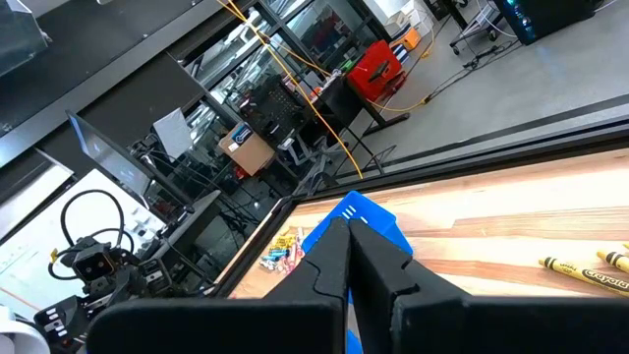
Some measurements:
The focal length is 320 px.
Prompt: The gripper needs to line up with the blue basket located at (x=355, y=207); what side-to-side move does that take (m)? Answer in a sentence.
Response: Measured sideways from the fingers, the position of the blue basket located at (x=355, y=207) is 0.040 meters to the right.

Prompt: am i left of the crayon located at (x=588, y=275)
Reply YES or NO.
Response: YES

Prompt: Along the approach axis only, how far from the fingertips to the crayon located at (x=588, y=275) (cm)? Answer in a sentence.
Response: Looking down the gripper's axis, the fingertips are behind the crayon located at (x=588, y=275) by 8.4 centimeters.

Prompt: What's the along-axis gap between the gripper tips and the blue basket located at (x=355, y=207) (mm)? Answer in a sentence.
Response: Only counting the approach direction, the blue basket located at (x=355, y=207) is forward of the fingertip plane by 337 millimeters.

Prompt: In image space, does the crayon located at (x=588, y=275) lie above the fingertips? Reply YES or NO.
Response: NO.

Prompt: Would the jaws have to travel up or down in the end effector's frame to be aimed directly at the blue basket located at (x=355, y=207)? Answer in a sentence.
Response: For pointing at the blue basket located at (x=355, y=207), the required vertical shift in the gripper's own frame is down.

